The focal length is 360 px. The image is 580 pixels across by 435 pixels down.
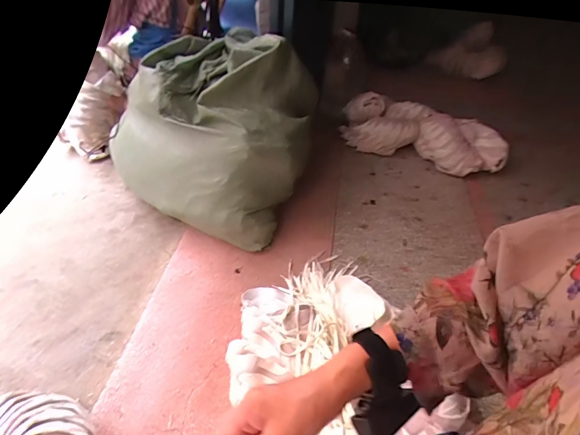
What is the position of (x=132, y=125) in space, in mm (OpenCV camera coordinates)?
(-510, -297, 1168)

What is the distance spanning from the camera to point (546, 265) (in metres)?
0.29

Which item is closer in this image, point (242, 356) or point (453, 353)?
point (453, 353)

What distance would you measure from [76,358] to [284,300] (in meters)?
0.56

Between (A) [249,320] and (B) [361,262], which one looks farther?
(B) [361,262]

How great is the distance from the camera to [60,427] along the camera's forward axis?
654 mm

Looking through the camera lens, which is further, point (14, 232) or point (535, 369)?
point (14, 232)

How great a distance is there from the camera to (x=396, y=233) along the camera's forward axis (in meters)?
1.33

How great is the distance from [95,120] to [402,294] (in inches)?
53.35

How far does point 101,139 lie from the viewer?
1563mm

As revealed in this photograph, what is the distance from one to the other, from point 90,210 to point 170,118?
0.55 meters

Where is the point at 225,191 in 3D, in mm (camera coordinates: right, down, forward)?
(-191, -76, 1057)

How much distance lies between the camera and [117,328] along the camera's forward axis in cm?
99.8

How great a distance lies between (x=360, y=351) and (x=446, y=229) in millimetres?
1185

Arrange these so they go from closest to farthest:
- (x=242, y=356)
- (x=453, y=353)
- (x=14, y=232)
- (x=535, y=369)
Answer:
(x=535, y=369), (x=453, y=353), (x=242, y=356), (x=14, y=232)

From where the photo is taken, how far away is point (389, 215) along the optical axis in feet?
4.60

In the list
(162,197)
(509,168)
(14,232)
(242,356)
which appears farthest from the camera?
(509,168)

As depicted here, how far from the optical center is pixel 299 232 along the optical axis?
1.24m

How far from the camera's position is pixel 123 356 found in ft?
3.04

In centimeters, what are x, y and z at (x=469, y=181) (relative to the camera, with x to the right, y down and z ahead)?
(80.9, -16.2, 162.6)

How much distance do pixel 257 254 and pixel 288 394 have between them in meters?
0.88

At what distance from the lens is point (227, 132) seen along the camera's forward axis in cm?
105.9

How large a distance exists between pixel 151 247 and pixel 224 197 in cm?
35.3
